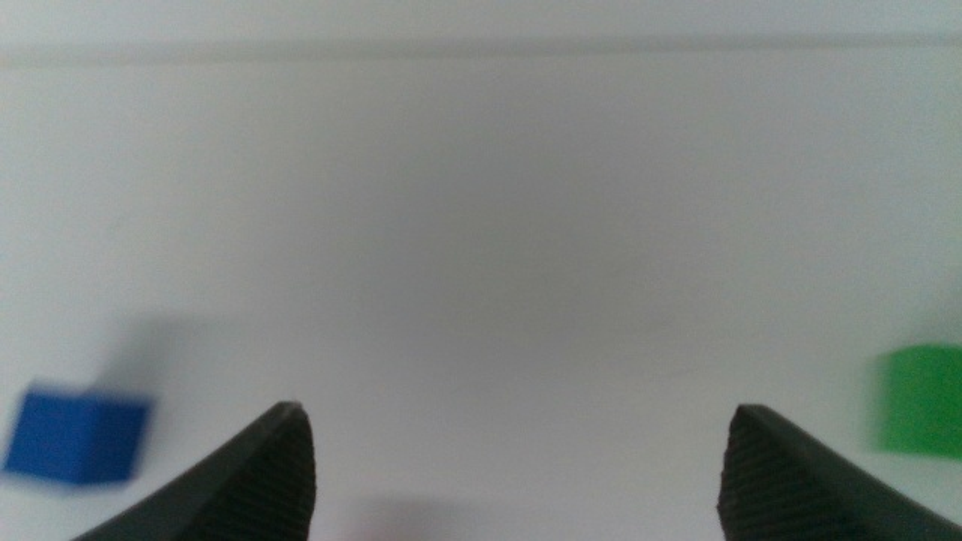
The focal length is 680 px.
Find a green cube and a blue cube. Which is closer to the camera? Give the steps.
Green cube: at (923, 367), depth ≈ 34.2 cm
Blue cube: at (78, 433), depth ≈ 38.6 cm
Comparison: 34.2 < 38.6
Closer: green cube
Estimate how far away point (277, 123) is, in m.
0.460
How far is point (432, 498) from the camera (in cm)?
39.4
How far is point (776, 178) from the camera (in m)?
0.402
